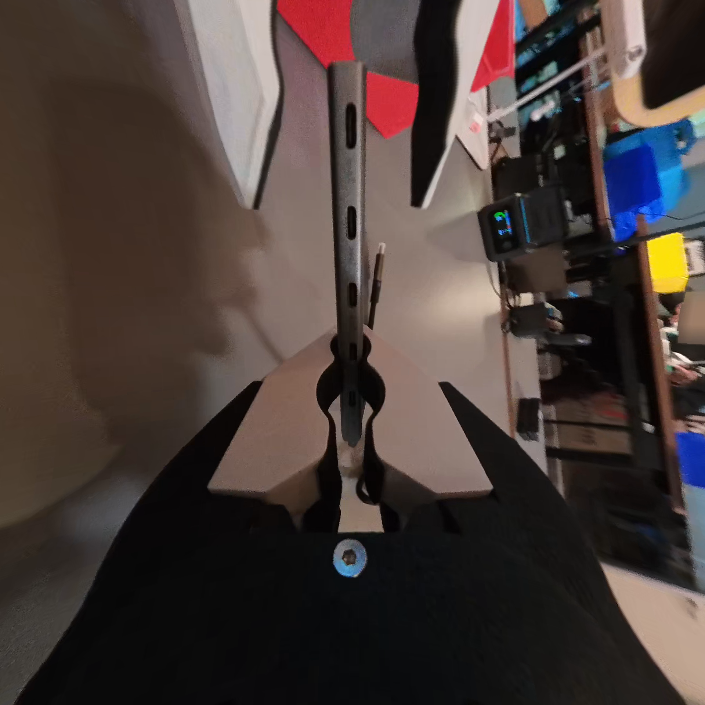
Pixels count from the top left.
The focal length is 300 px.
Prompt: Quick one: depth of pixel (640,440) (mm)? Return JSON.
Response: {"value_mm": 1239}

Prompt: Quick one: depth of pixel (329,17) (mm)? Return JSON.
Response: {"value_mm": 184}

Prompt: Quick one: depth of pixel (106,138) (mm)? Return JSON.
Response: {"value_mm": 122}

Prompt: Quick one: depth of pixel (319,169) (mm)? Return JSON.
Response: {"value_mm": 206}

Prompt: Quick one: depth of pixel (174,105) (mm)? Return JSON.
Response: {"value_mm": 142}

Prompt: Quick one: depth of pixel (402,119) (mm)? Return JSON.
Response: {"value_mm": 246}

